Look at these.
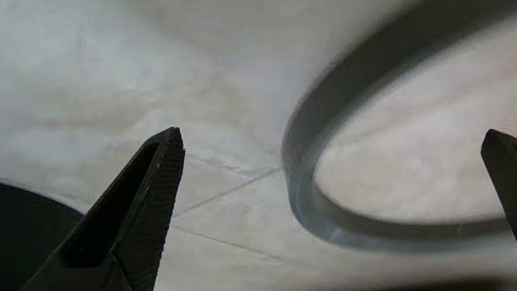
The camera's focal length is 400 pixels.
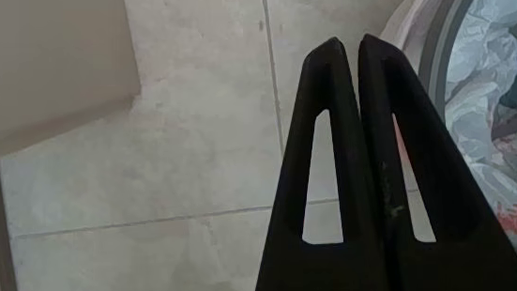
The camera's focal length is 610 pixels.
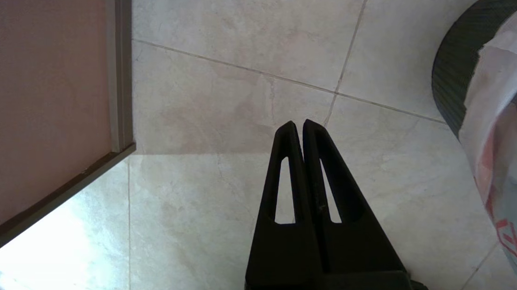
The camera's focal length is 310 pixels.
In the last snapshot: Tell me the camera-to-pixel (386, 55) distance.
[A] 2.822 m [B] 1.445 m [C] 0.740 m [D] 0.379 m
D
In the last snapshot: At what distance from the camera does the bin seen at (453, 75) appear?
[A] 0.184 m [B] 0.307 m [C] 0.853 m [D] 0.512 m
B
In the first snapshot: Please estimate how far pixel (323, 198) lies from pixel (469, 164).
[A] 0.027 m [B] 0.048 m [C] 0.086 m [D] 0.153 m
C
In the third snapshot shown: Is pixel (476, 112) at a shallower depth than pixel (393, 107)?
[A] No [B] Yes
B
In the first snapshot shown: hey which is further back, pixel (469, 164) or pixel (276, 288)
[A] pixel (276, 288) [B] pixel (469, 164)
A
